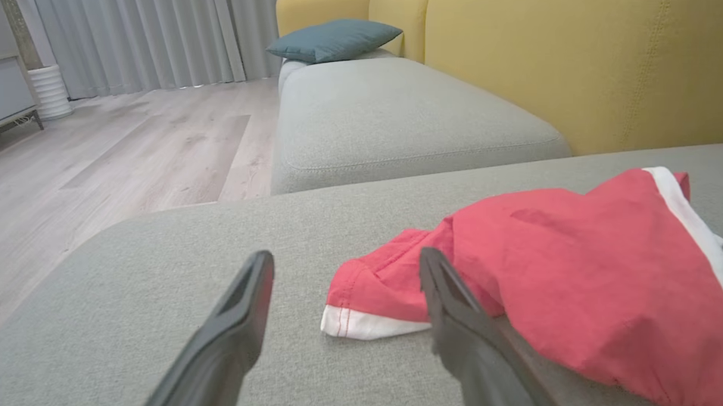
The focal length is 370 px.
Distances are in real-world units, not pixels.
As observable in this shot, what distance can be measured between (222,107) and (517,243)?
2699 millimetres

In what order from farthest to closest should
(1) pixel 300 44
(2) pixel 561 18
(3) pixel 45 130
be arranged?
(3) pixel 45 130
(1) pixel 300 44
(2) pixel 561 18

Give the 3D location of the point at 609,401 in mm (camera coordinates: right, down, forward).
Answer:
(139, 111, 201)

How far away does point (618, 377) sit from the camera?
18.1cm

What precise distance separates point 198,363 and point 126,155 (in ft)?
6.98

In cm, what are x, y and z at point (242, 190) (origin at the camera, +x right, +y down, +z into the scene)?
(-44.4, -4.8, 137.1)

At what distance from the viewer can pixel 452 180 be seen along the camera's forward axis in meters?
0.47

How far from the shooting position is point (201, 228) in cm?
40.4

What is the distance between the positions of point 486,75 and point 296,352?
1044mm

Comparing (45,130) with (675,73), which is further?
(45,130)

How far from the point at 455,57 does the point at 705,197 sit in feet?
3.44

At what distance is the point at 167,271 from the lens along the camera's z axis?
1.095 ft

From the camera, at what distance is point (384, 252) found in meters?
0.29

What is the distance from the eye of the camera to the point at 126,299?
30.2 centimetres

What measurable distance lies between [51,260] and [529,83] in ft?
4.54

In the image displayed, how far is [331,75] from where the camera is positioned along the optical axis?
1.27 m

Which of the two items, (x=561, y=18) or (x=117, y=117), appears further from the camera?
(x=117, y=117)

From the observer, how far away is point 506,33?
38.09 inches

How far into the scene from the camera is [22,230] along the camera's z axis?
47.25 inches

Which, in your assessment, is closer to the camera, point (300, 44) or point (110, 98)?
point (300, 44)

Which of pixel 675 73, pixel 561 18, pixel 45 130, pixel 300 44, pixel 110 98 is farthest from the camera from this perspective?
pixel 110 98

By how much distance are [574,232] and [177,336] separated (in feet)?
0.90

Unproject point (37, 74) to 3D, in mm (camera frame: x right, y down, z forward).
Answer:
(-2333, -937, 2544)
